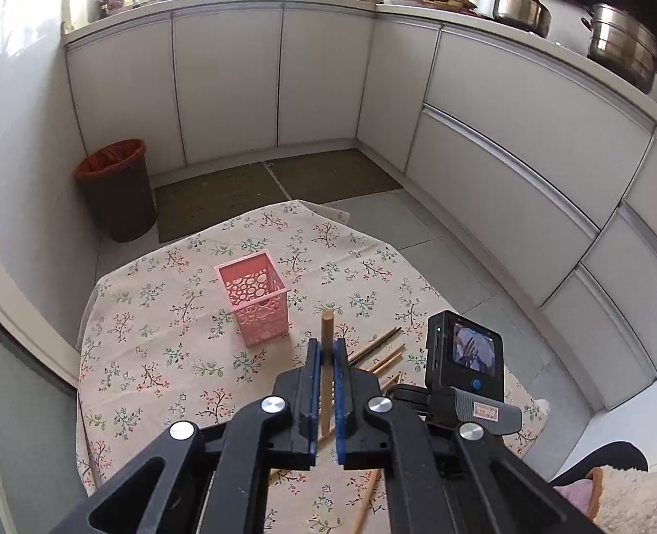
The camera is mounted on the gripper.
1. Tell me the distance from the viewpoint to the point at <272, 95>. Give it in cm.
101.8
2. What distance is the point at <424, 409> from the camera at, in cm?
20.9
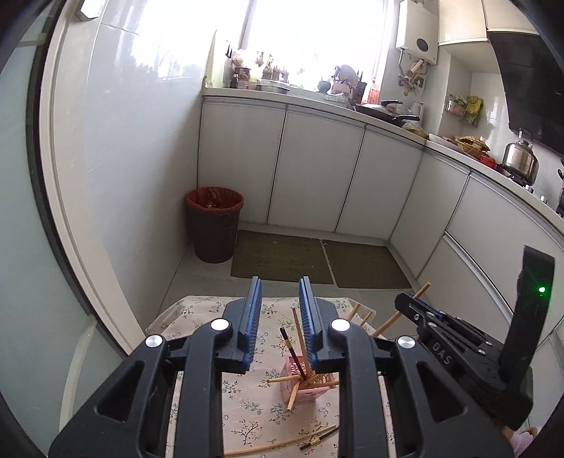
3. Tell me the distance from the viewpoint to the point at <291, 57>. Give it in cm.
121.1
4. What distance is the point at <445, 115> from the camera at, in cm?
104.8
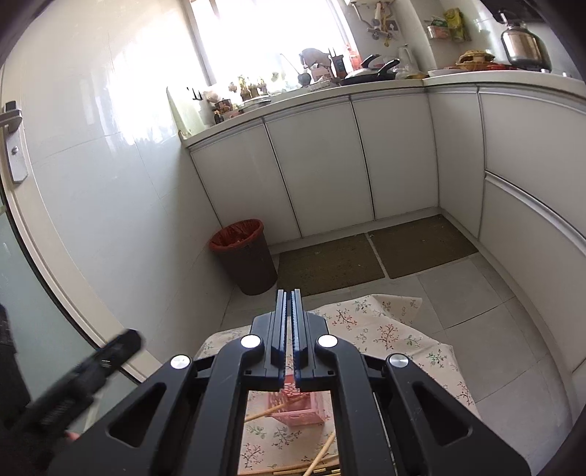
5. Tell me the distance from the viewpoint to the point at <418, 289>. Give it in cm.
78.1
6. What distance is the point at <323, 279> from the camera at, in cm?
102.1
